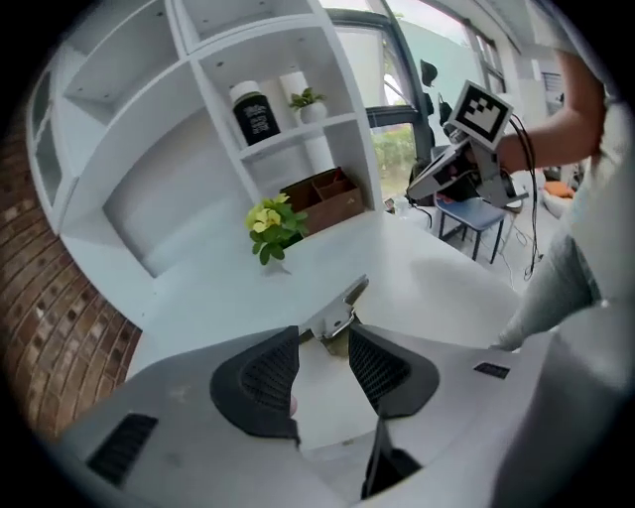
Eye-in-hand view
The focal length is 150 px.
Query: The spot at (197, 214) and the spot at (395, 177): how much farther off is the second one (millimetres)? No need to be exact.
Result: 579mm
Query: I'm trying to figure out if the spot at (349, 155) or the spot at (381, 336) is closer to the camera. Which?
Result: the spot at (381, 336)
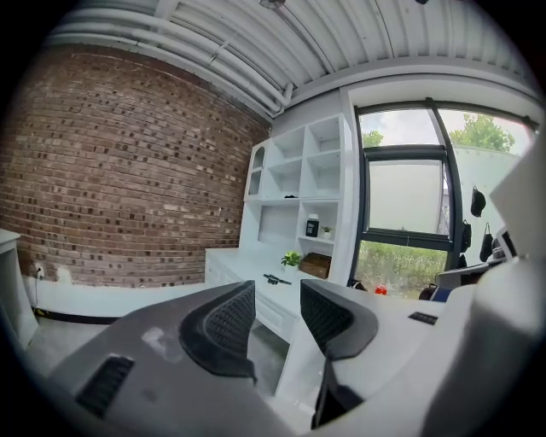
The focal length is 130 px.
Query: The spot at (200, 147) and the spot at (220, 159): how much farther off is the second one (millimetres)? No need to be exact.
Result: 174mm
Query: I'm trying to figure out if the spot at (241, 130) or the spot at (354, 202) is closer to the camera. Which?
Result: the spot at (354, 202)
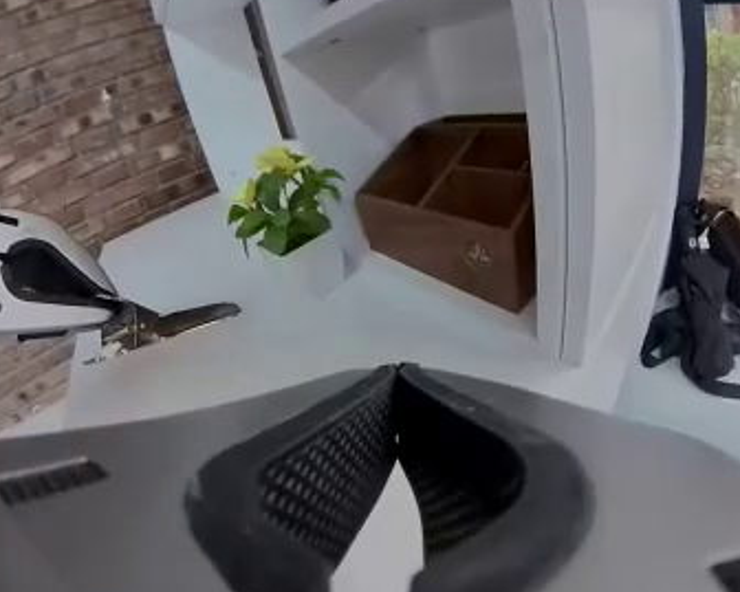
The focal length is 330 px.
Query: The spot at (351, 256) and the spot at (194, 73): how much farther off is the second one (millimetres)? No need to be exact.
Result: 332mm
Query: I'm trying to figure out if the spot at (190, 14) or the spot at (344, 249) is closer to the camera. Which?
Result: the spot at (344, 249)
